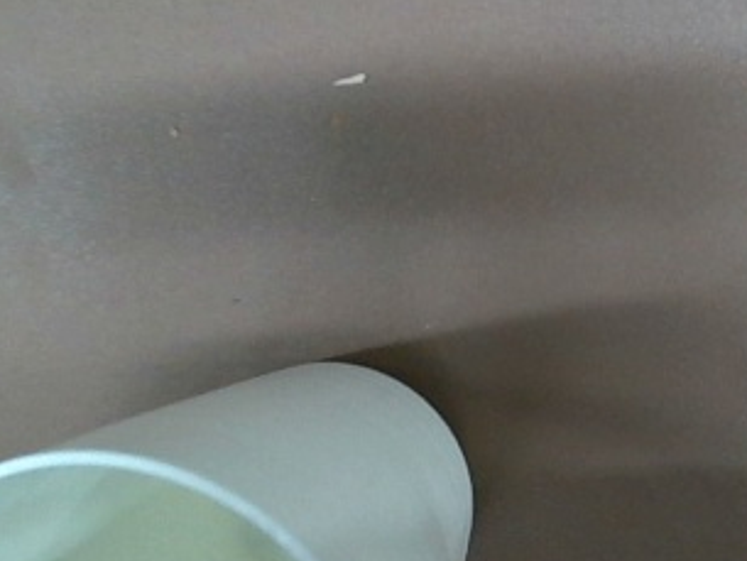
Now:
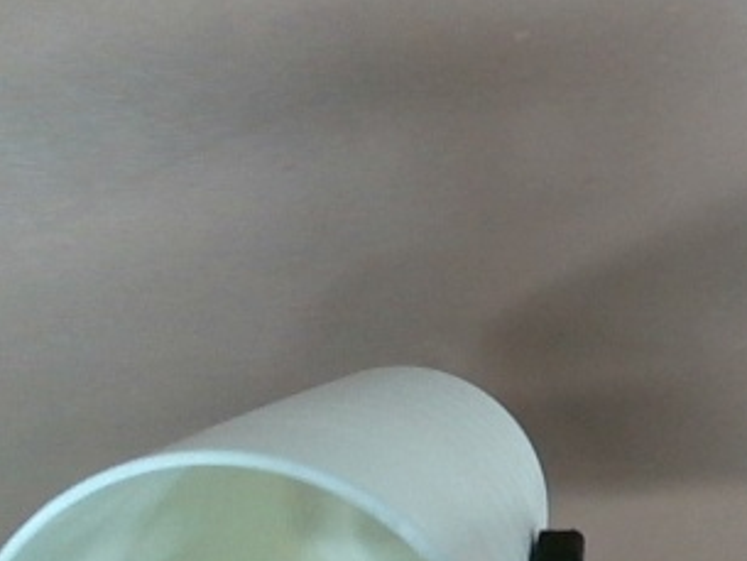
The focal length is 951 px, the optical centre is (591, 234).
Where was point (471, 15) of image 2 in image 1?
[123, 104]
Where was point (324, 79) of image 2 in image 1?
out of view
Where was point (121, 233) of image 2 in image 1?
out of view
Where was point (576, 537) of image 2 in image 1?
on the gripper
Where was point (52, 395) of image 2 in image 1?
out of view
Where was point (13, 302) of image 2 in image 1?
out of view
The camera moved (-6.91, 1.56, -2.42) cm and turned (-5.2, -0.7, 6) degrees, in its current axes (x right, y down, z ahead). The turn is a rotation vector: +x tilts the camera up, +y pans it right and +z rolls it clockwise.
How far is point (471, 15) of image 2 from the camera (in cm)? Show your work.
Same point in image 1: (123, 104)
Lens distortion: small
Corrected for the turn = (123, 104) rotated by (5.2, 0.7, -6) degrees = (115, 66)
Disparity in x = 115 - 471 = -356 px
Pixels from centre = 115 - 591 = -476 px
Depth = (focal length * move right - pixels from centre * move ahead) / disparity = (951 * (-6.91) - (-476) * (-2.42)) / (-356) = (-6571.41 - 1151.92) / (-356) = -7723.33 / (-356) = 21.7 cm
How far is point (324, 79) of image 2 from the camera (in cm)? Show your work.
Same point in image 1: out of view, so can't triangulate
Estimated depth ≈ 22.1 cm
